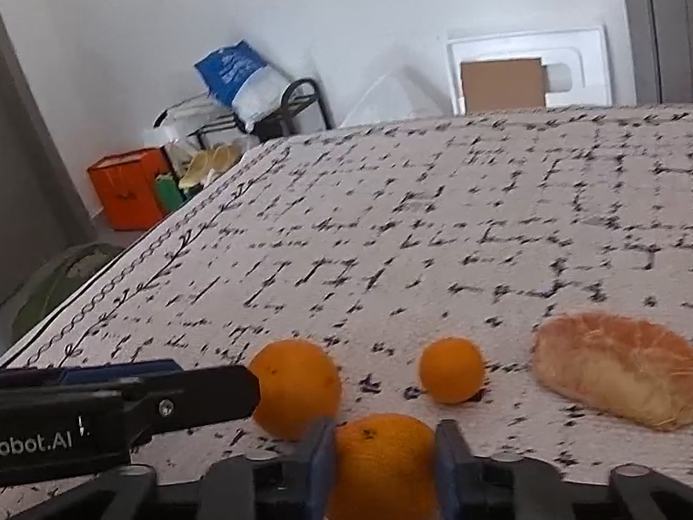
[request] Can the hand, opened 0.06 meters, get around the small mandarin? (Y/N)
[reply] Y.
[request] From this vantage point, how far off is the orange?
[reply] 0.127 meters.
